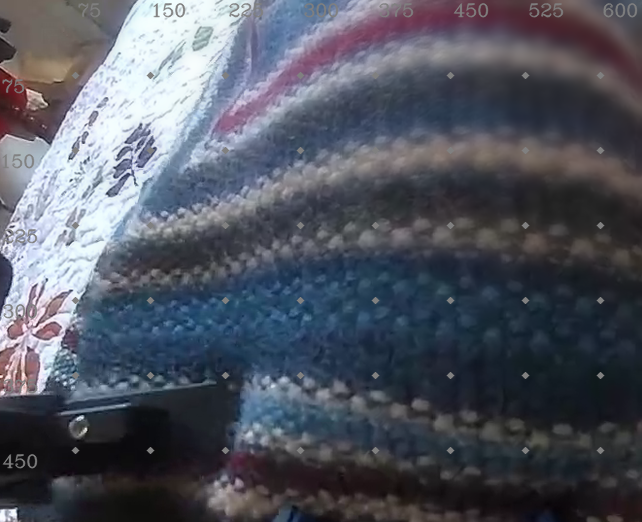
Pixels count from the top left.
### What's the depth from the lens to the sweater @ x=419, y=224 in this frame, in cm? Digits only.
11.2

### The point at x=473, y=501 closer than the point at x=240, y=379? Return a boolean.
true

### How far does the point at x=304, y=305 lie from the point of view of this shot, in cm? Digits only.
12.3

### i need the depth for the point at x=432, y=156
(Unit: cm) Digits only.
11.4

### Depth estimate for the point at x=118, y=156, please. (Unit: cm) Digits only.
56.0

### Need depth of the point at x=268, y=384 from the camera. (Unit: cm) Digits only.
12.5

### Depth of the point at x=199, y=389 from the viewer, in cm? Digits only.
14.2

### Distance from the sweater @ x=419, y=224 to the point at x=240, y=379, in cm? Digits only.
5.5

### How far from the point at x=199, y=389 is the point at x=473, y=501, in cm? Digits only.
7.3

